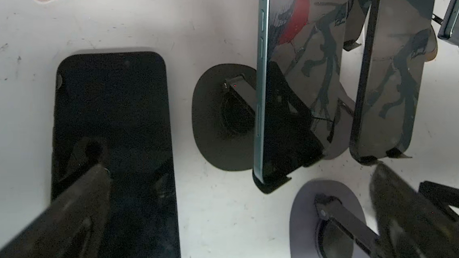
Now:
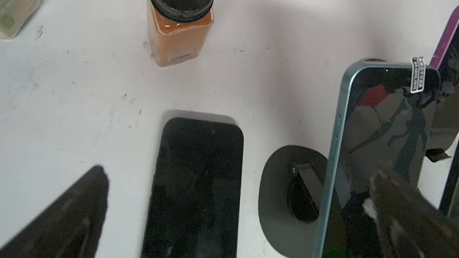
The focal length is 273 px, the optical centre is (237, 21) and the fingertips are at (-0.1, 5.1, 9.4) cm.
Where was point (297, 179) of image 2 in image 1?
[230, 93]
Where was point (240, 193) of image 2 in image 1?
[170, 122]
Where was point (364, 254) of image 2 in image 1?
[302, 132]
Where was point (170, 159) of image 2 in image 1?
[73, 102]
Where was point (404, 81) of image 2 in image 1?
out of view
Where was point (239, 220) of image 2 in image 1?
[173, 150]
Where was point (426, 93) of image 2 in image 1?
out of view
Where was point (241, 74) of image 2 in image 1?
out of view
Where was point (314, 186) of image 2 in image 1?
[248, 93]
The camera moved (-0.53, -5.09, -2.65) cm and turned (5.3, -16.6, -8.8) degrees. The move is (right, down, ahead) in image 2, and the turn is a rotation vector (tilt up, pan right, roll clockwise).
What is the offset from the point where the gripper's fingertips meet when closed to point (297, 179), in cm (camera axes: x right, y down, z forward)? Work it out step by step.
In image 1: (230, 93)
Lens distortion: small, but non-square pixels can throw off triangulation
Depth by eye ≈ 24.6 cm
Right of the camera ≈ 5.4 cm
Down from the camera ≈ 13.3 cm
From the fingertips = (right, down, depth) − fingertips = (5.4, 13.3, 24.6) − (-0.1, 5.1, 9.4) = (5.5, 8.2, 15.2) cm
Would closing now pinch that exact spot? no
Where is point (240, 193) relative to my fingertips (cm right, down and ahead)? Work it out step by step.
In image 1: (170, 122)
Lens distortion: small, but non-square pixels can throw off triangulation
Depth by eye ≈ 23.4 cm
Right of the camera ≈ 0.3 cm
Down from the camera ≈ 13.8 cm
From the fingertips = (right, down, depth) − fingertips = (0.3, 13.8, 23.4) − (-0.1, 5.1, 9.4) = (0.4, 8.7, 14.0) cm
Would closing now pinch that exact spot? no
